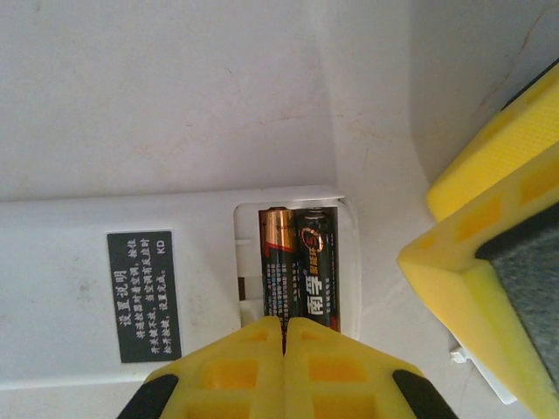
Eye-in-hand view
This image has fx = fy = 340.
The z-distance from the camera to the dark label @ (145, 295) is 92 millimeters.
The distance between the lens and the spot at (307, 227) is 95 millimeters.
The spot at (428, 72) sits 107 millimeters from the camera.
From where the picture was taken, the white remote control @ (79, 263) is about 91 millimeters away.
